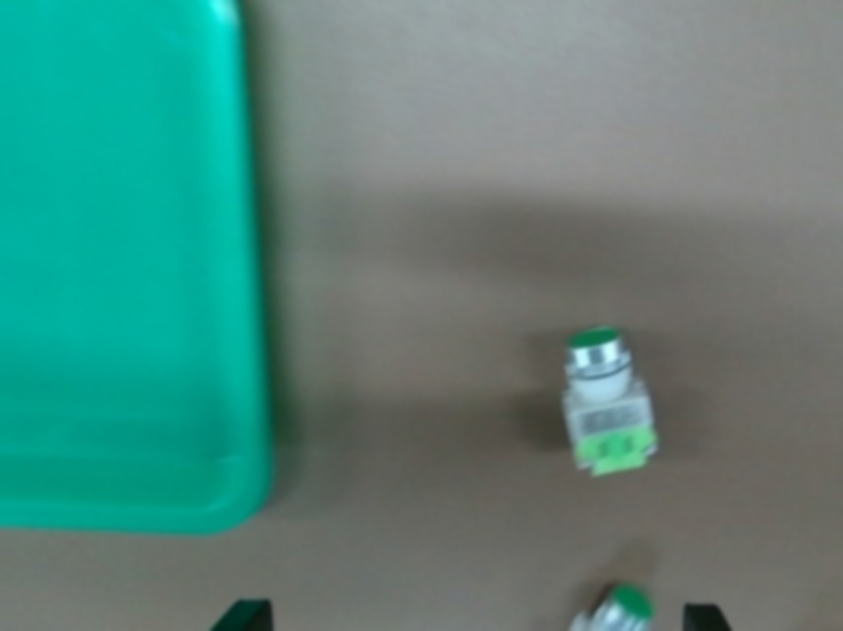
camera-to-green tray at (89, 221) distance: 31 cm
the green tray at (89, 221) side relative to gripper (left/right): left
